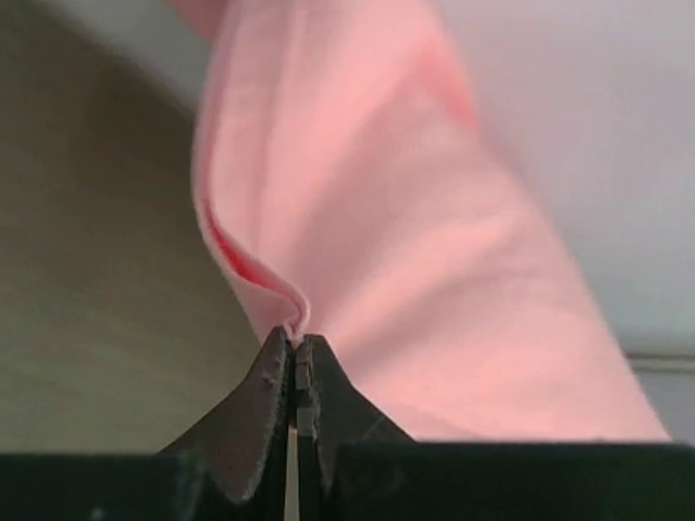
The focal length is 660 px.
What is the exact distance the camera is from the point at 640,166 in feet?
1.76

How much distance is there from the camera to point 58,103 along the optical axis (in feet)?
1.42

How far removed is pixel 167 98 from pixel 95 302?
17.0 centimetres

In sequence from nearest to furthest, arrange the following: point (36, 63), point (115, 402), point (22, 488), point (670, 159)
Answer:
point (22, 488) < point (36, 63) < point (115, 402) < point (670, 159)

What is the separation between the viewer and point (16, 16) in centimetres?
40.9

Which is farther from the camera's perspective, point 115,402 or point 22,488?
point 115,402

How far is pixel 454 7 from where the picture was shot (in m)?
0.41

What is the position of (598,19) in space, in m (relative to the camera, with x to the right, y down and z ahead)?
(0.147, -0.142, 0.395)

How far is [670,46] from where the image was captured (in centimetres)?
40.5

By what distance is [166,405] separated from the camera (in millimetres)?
497

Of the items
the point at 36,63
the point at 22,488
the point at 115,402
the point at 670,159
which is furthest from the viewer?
the point at 670,159

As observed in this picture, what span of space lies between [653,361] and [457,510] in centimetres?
99.2

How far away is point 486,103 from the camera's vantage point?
49.6 cm

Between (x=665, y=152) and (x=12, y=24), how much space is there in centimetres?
47.0

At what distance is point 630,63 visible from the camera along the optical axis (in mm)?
426

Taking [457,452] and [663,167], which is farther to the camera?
[663,167]

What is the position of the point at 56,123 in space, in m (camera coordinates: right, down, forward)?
(-0.194, -0.091, 0.429)

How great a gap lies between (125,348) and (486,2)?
334 mm

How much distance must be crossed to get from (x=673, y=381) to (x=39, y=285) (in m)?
0.82

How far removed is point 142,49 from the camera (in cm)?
48.6

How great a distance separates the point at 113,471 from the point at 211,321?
517 mm

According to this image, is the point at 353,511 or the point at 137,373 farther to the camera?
the point at 137,373

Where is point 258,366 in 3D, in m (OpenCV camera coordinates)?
(-0.015, 0.018, 0.114)
